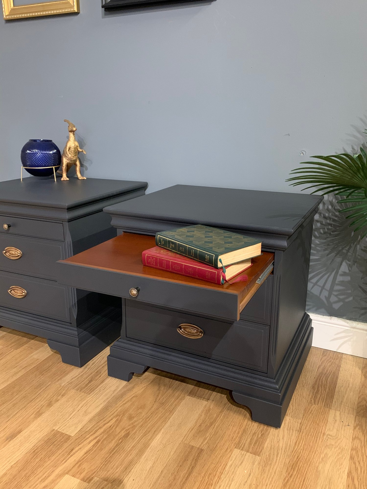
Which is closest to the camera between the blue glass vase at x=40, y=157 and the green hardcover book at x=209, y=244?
Closer: the green hardcover book
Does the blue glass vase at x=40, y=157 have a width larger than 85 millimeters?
Yes
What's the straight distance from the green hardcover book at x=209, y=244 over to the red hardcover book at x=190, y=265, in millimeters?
Close to 72 millimeters.
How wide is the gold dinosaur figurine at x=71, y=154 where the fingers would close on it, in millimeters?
I'd say 81 millimeters.
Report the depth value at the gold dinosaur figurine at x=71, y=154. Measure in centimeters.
207 centimeters or so.
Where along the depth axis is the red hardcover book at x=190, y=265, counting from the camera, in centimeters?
Depth: 134 centimeters.
